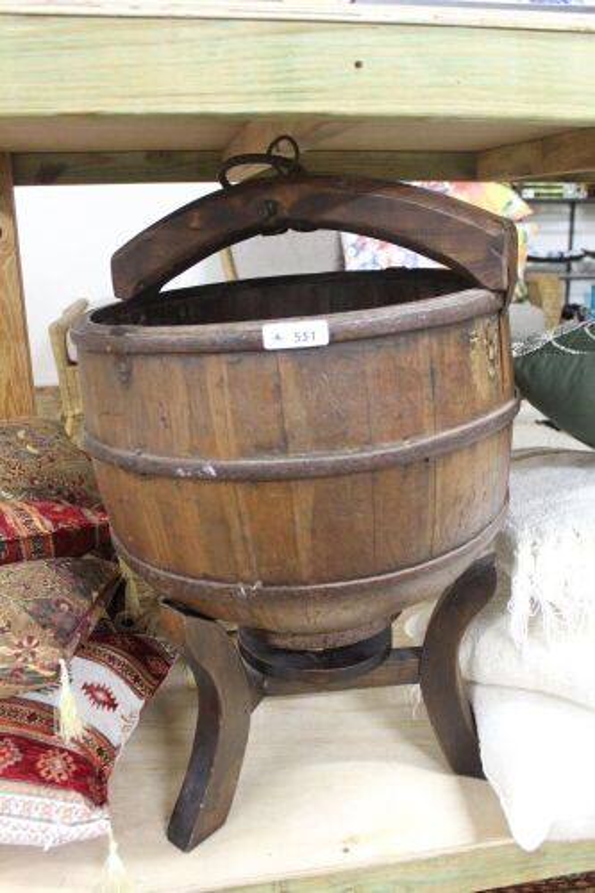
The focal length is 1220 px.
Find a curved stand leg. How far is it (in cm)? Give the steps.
Position in the image: (209, 727)
Opposite edges: (204, 838), (211, 620)
Span in the image = sqrt((211 - 204)^2 + (838 - 620)^2) = 218 px
Real span ≈ 21.2 cm
Distance = focal length * real span / span in the image = 1220 * 21.2 / 218 = 118.6 cm
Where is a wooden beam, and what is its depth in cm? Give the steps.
Position in the image: (209, 165)
Opposite edges: (13, 168), (474, 165)
Span in the image = sqrt((474 - 13)^2 + (168 - 165)^2) = 461 px
Real span ≈ 68.1 cm
Distance = focal length * real span / span in the image = 1220 * 68.1 / 461 = 180.2 cm
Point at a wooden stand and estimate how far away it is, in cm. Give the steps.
Position in the image: (313, 672)
Opposite edges: (199, 729), (492, 593)
Span in the image = sqrt((492 - 199)^2 + (729 - 593)^2) = 323 px
Real span ≈ 32.2 cm
Distance = focal length * real span / span in the image = 1220 * 32.2 / 323 = 121.6 cm
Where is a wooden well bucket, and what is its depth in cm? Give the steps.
Position in the image: (310, 422)
Opposite edges: (181, 600), (445, 197)
Span in the image = sqrt((445 - 181)^2 + (600 - 197)^2) = 482 px
Real span ≈ 42.5 cm
Distance = focal length * real span / span in the image = 1220 * 42.5 / 482 = 107.6 cm
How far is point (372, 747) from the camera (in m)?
1.33
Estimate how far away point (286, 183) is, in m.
1.14
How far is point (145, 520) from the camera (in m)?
1.10
